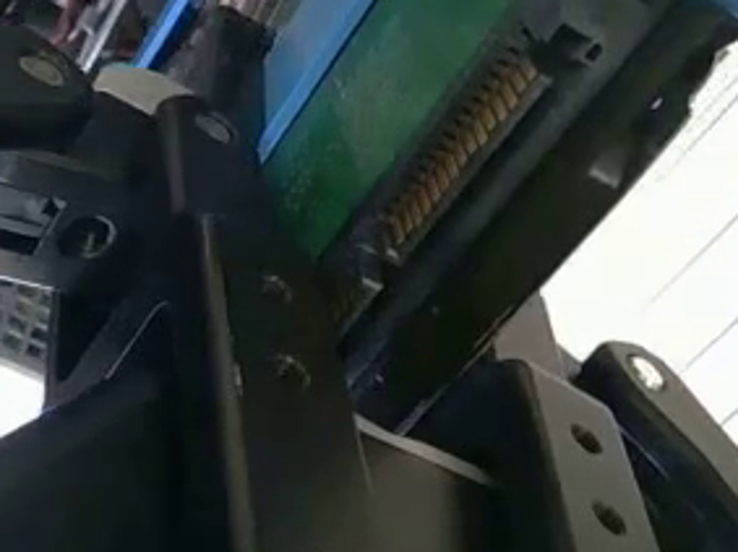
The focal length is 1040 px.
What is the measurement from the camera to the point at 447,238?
113 mm

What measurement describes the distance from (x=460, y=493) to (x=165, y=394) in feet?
0.095

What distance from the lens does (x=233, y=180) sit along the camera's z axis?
0.112 meters

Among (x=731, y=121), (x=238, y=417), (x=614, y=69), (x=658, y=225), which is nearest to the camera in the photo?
(x=238, y=417)

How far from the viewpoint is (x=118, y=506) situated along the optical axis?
0.249ft

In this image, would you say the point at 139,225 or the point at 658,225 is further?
the point at 658,225

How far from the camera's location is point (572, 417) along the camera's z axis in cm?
10.4

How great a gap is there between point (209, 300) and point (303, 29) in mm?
63

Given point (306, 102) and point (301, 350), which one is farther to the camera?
point (306, 102)

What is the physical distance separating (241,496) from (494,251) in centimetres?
5.0

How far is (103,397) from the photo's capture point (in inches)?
3.34

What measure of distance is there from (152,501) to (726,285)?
409 mm

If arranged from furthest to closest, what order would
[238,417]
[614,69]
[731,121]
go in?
[731,121] > [614,69] > [238,417]

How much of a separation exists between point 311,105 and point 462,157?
0.031 m

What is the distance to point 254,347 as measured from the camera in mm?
86

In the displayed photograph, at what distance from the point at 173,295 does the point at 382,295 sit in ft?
0.105

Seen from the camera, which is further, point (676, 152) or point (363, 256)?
point (676, 152)

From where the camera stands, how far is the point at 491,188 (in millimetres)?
110

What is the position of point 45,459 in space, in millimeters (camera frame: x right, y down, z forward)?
(-24, 13, 76)

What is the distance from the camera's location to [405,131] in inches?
4.45

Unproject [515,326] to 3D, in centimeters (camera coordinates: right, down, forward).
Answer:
(1.7, 0.6, 12.7)

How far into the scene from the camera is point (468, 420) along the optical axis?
0.112 metres

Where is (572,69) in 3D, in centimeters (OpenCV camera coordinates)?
(2.0, -2.1, 10.3)
